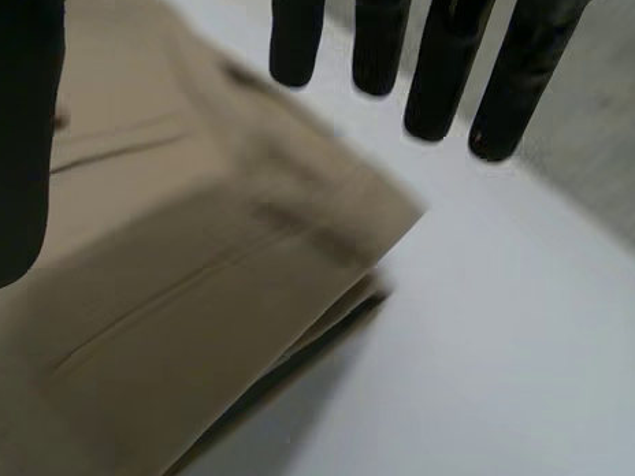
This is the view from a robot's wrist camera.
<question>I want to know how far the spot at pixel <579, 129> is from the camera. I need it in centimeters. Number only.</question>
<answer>60.9</answer>
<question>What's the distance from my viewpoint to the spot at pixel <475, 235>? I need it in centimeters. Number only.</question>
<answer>50.0</answer>
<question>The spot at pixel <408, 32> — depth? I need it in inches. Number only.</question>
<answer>25.1</answer>
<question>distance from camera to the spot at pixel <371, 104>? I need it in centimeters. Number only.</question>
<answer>56.5</answer>
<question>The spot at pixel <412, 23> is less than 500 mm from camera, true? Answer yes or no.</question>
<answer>No.</answer>
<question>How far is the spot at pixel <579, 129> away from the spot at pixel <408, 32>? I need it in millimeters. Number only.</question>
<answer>220</answer>
